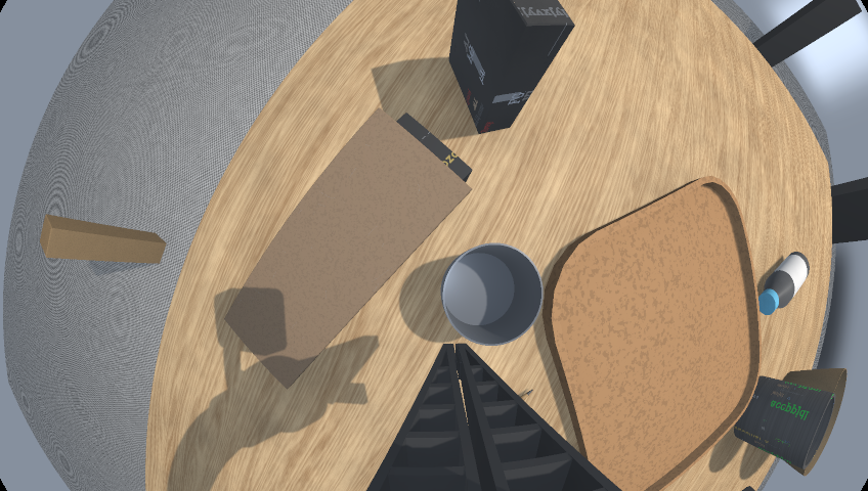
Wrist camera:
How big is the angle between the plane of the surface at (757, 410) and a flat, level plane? 89 deg
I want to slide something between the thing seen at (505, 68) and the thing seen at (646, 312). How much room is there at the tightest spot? 10 cm
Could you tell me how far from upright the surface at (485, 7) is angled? 0 deg
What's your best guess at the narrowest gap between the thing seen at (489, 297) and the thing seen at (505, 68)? 9 cm
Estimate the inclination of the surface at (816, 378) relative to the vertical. 11 deg
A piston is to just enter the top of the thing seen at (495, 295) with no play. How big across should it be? 6 cm
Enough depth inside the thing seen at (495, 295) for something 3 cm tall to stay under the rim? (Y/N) Y
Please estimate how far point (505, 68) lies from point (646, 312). 23 cm
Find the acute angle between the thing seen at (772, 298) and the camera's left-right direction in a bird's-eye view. 17 deg
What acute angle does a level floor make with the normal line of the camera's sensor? 85 deg
